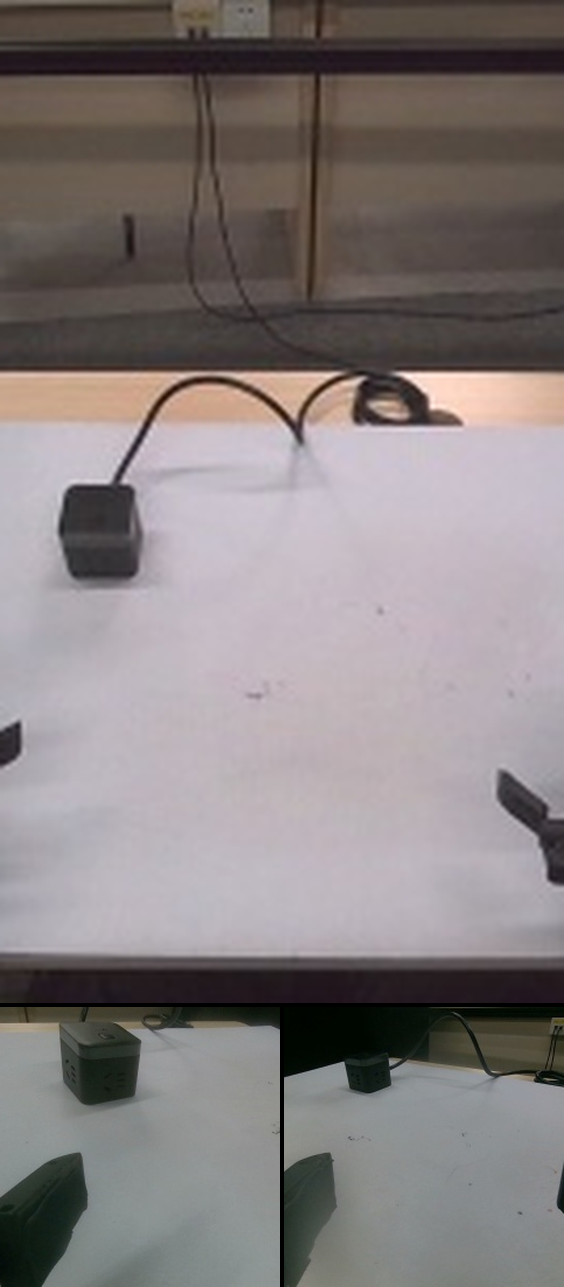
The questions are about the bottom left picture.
### Determine the physical width of the cube seen at column 99, row 1061. I need it in m. A rough figure will do. Return JSON.
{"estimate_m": 0.07}

